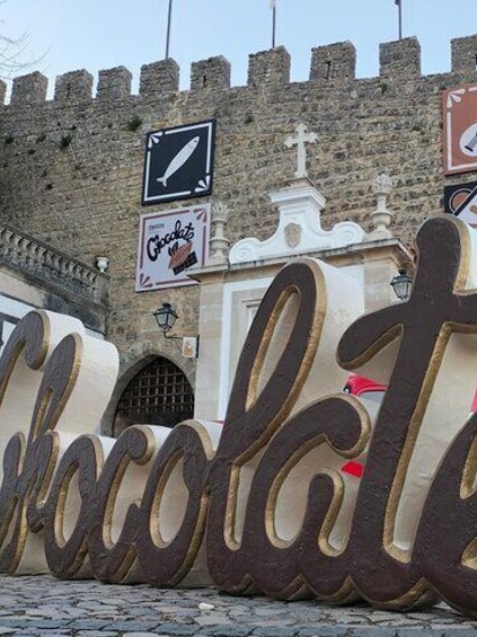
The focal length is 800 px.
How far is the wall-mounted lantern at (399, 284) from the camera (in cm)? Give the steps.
Opposite edges: (402, 268), (402, 300)
True span ≈ 38.8 cm
Span in pixels = 300 - 268 = 32 px
Depth = focal length * true span / span in pixels = 800 * 38.8 / 32 = 970.0 cm
